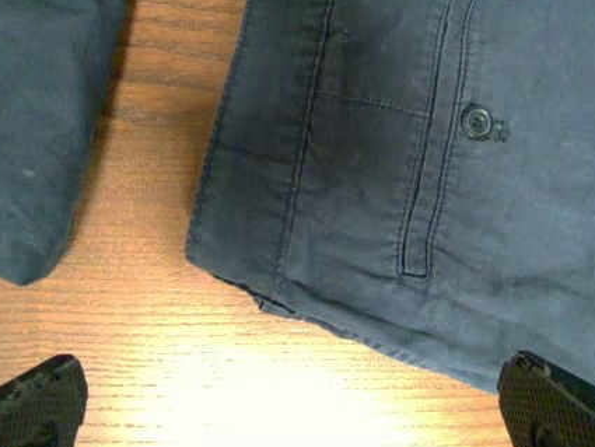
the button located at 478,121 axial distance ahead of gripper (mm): 132
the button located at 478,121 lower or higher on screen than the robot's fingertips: higher
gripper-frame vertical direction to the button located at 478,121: up
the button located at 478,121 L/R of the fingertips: right
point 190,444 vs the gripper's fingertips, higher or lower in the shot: lower
